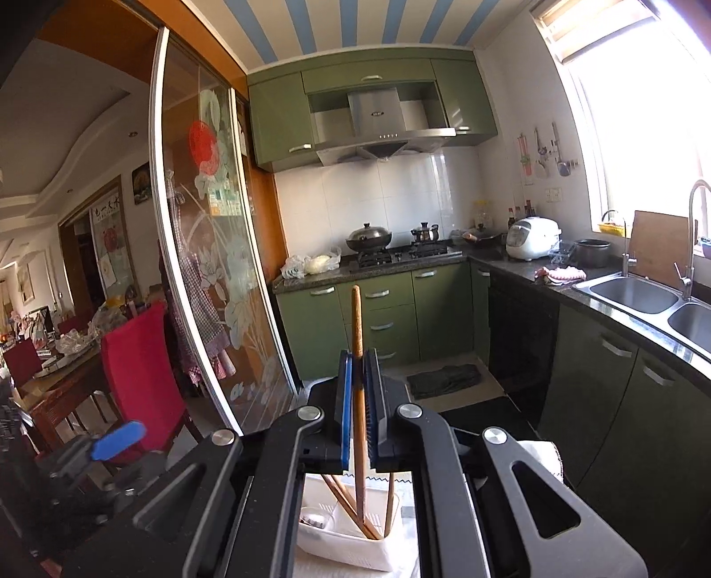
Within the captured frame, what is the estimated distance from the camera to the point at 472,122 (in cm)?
154.6

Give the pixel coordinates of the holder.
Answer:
[347, 549]

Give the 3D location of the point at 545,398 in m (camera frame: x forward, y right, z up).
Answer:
(0.921, 0.849, -0.462)

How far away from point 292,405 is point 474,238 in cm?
164.9

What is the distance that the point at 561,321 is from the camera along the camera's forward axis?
79.7 cm

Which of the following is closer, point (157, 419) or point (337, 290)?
point (157, 419)

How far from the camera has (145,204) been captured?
208.6 cm

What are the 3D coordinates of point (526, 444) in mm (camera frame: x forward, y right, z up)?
(369, 316, -276)

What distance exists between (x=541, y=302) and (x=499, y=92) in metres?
1.609

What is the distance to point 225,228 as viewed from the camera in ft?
3.986

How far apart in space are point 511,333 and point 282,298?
4.472 feet

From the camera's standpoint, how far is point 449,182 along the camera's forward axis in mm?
2042

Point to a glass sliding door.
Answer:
(209, 231)

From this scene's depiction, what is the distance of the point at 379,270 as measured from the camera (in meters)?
1.677

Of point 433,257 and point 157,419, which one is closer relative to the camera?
point 157,419

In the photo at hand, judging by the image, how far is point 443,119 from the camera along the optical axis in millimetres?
1593

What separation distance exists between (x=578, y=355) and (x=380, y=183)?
71.93 inches

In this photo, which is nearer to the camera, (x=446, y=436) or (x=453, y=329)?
(x=446, y=436)

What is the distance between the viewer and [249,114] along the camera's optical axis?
156.6cm
